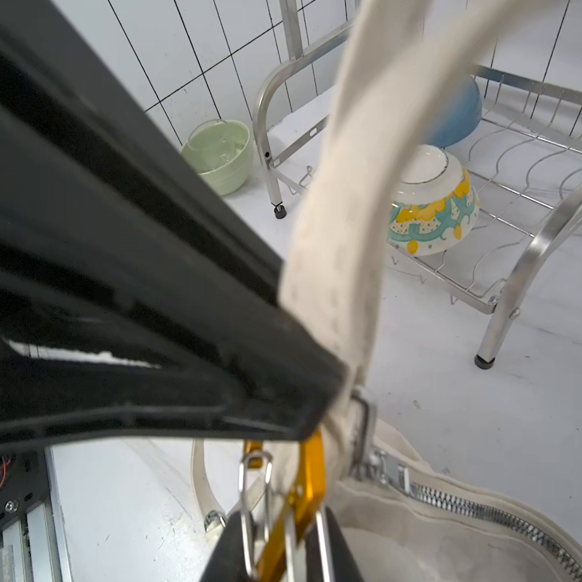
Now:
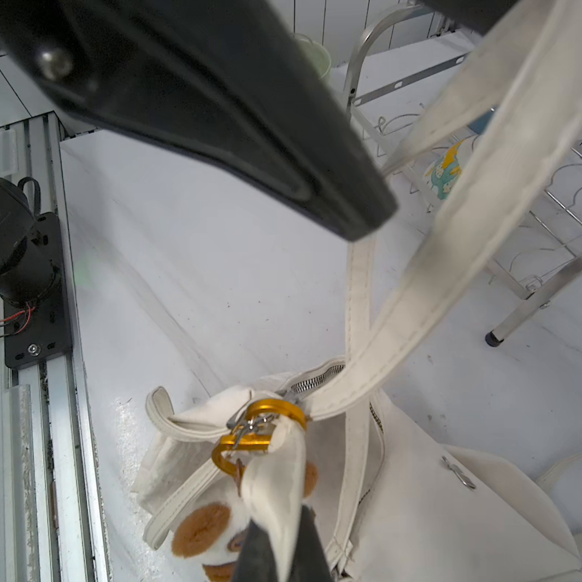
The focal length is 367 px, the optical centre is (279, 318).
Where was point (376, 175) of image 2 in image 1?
moved
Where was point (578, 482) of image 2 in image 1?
out of view
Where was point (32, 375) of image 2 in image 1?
[14, 534]
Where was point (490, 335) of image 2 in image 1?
[477, 357]
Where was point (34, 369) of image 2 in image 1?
[16, 526]
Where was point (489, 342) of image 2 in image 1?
[480, 366]
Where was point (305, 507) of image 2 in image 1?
moved
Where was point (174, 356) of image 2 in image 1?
[146, 475]
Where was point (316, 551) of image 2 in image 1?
on the gripper
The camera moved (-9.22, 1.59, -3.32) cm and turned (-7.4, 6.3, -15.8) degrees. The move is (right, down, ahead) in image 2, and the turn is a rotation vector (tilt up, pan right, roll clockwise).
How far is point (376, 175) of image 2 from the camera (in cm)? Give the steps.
In image 1: it moved, so can't triangulate
Depth ≈ 5.9 cm
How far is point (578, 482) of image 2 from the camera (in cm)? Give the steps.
In image 1: out of view, so can't triangulate
Depth ≈ 34.6 cm
